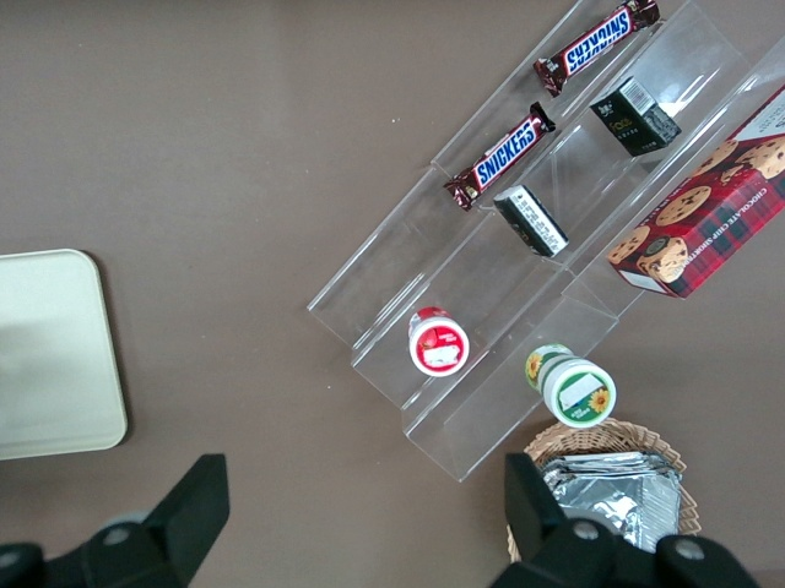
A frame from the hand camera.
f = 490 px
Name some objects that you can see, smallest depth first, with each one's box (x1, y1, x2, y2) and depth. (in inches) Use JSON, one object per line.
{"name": "white green round container", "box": [526, 344, 617, 429], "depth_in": 14.4}
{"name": "white red round container", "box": [408, 306, 470, 377], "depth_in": 15.5}
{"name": "chocolate bar", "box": [493, 185, 569, 257], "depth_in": 16.5}
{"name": "chocolate bar", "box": [591, 77, 681, 157], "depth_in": 16.9}
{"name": "chocolate bar", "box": [444, 103, 556, 211], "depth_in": 20.1}
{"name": "clear plastic organizer", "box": [309, 0, 664, 345], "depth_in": 23.6}
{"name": "clear plastic organizer", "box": [310, 0, 785, 480], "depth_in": 24.0}
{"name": "wicker basket", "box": [508, 418, 700, 561], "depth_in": 24.6}

